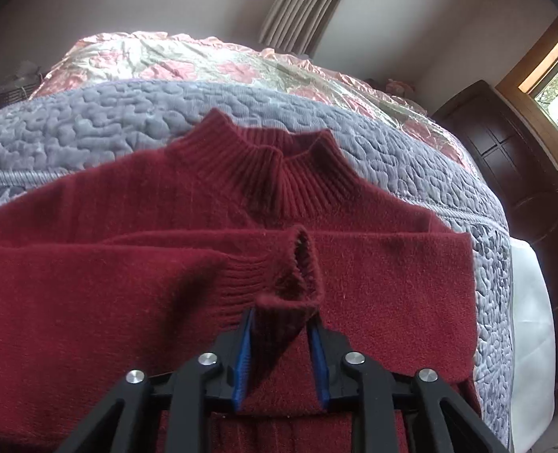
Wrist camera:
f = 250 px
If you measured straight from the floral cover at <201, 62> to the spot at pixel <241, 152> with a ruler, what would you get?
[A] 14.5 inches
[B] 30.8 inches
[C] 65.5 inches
[B]
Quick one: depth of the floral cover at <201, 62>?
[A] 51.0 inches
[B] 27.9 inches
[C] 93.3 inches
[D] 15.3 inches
[B]
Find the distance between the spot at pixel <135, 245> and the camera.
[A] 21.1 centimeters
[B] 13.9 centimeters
[B]
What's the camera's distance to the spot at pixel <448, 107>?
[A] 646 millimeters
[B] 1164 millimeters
[B]
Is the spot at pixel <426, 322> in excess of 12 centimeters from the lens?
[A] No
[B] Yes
[B]
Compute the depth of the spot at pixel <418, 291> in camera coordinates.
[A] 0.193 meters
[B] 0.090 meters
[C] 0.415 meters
[A]
